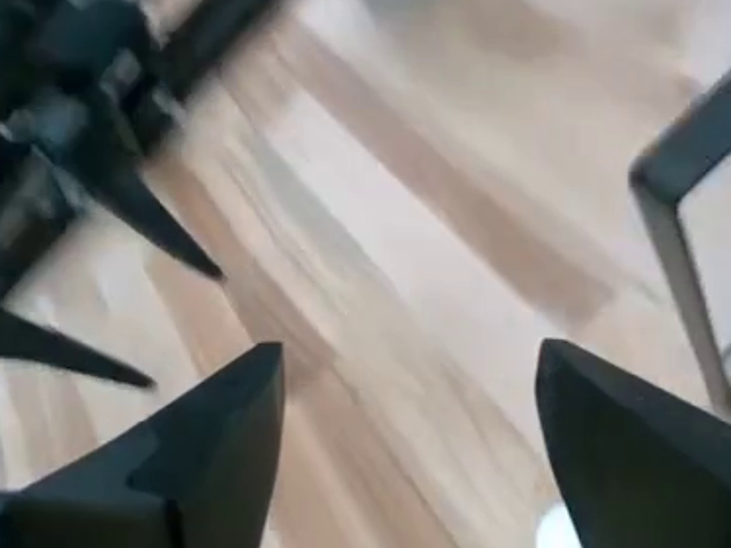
### From the viewpoint of this shot, is the spot at column 324, row 412 under 71 centimeters away?
Yes

### From the viewpoint of this shot, is the spot at column 215, row 80 under 30 centimeters away?
No

### From the viewpoint of this shot, is the spot at column 104, row 211 under 70 centimeters away?
Yes

